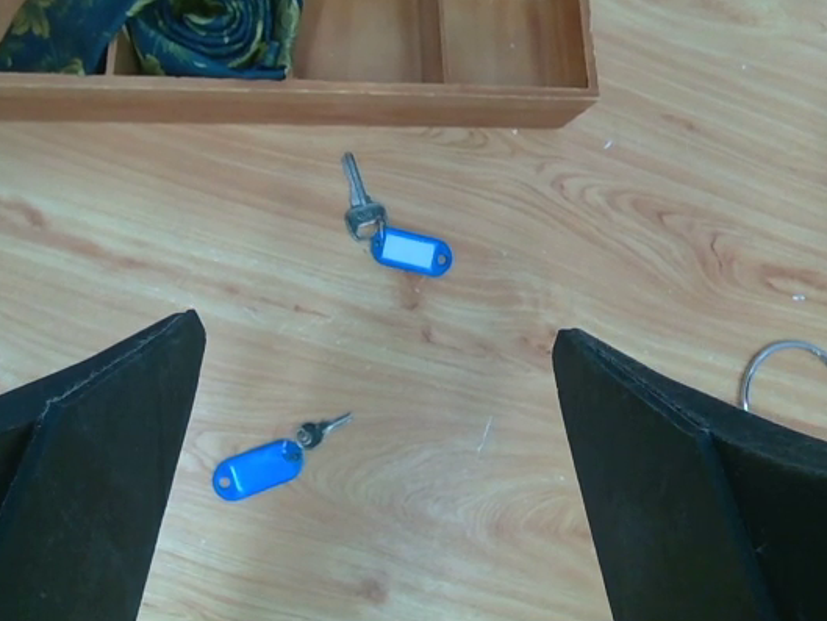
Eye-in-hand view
**Question:** need width of the blue-tagged key @ (400, 249)
(1) 1.1 cm
(2) 2.2 cm
**Answer:** (2) 2.2 cm

**Question:** What is the length of the blue-tagged key @ (400, 249) at its widest or tallest, whichever is longer?
(1) 4.8 cm
(2) 8.9 cm
(3) 16.6 cm
(4) 2.6 cm
**Answer:** (1) 4.8 cm

**Question:** How far is the wooden tray @ (427, 33) located from the blue-tagged key @ (400, 249)?
(1) 23.8 cm
(2) 7.2 cm
(3) 13.1 cm
(4) 43.5 cm
**Answer:** (3) 13.1 cm

